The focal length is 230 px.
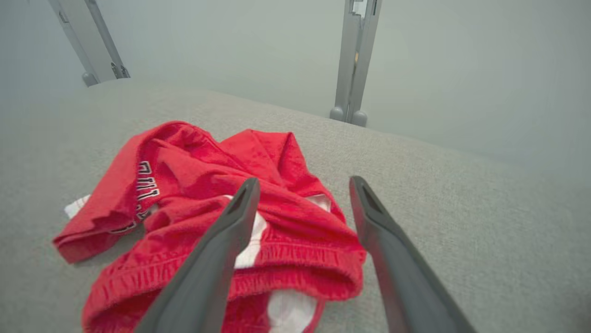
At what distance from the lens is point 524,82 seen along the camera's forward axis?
436mm

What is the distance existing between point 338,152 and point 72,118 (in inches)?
16.60

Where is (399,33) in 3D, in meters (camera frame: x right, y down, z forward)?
(0.225, -0.286, 0.489)

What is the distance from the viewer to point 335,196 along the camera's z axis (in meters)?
0.23

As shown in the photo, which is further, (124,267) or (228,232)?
(124,267)

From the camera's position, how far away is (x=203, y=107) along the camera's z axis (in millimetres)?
376

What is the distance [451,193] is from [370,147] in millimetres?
105

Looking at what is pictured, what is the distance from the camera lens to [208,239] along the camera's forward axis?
0.242ft

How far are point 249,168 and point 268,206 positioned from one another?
47 millimetres

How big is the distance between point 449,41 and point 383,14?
0.15 m

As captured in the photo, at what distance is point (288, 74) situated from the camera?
66.2 centimetres

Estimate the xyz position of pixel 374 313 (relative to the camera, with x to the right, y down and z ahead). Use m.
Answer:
(0.053, 0.099, 0.151)

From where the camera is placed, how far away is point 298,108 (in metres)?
0.72

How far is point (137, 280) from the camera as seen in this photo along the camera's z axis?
0.12 meters

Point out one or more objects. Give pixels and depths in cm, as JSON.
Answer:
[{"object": "shorts", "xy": [199, 218], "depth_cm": 13.9}]

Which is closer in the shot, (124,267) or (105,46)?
(124,267)

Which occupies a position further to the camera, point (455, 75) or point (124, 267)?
point (455, 75)

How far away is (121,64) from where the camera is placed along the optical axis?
3.228ft
